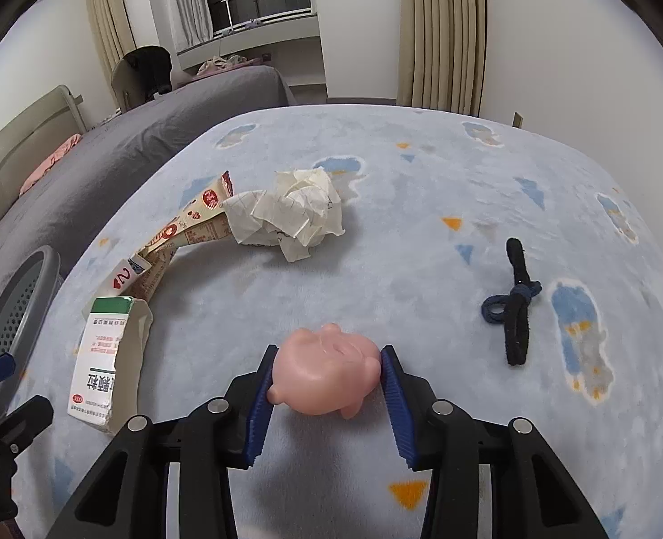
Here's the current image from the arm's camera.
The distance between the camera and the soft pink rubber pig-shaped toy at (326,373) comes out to 9 cm.
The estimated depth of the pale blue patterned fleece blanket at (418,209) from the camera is 20 cm.
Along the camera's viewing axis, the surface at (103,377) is 10 cm out.
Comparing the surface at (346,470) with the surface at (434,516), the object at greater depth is the surface at (346,470).
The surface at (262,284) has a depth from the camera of 17 cm.
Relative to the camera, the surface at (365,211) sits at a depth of 20 cm.
